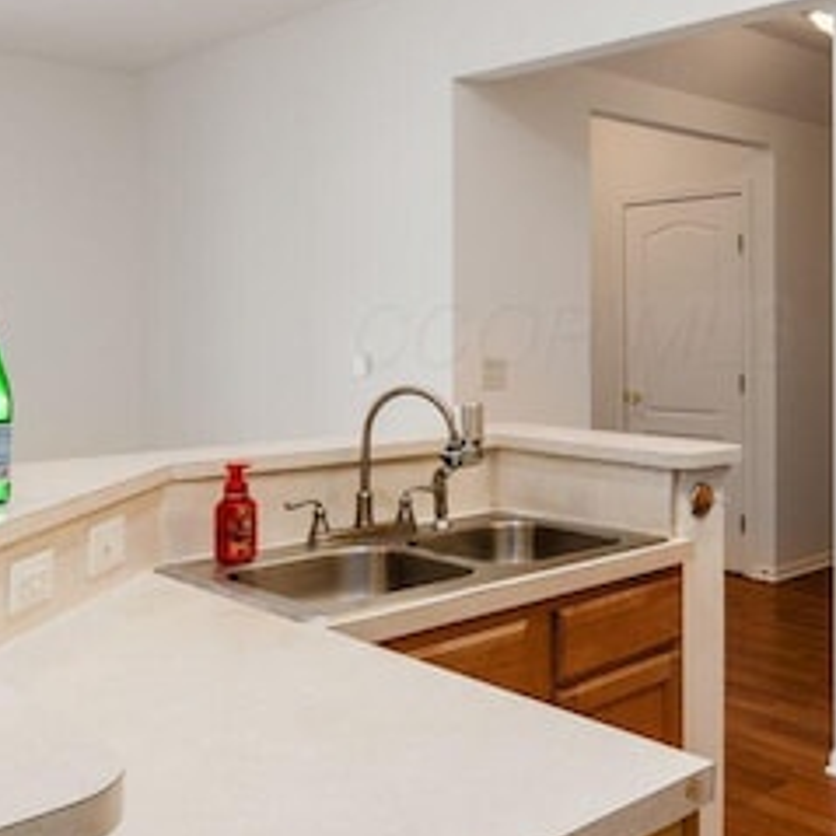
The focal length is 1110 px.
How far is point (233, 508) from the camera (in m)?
2.127
